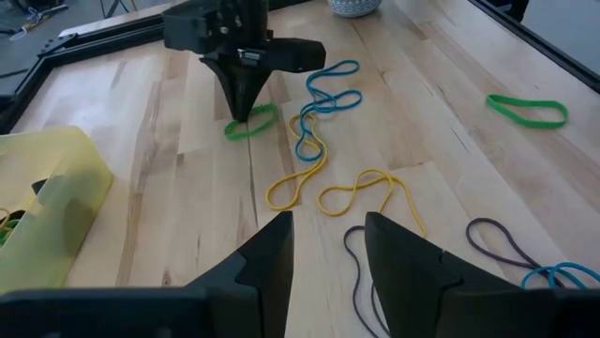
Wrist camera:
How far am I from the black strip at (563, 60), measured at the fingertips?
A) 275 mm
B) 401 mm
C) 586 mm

B

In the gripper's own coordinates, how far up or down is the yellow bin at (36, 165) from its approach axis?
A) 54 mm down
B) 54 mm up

A

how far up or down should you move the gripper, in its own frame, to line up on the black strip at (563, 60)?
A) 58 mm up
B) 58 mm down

A

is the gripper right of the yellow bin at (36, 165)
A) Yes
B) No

A

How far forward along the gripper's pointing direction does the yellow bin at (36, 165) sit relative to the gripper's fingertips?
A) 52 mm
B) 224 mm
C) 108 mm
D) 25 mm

B

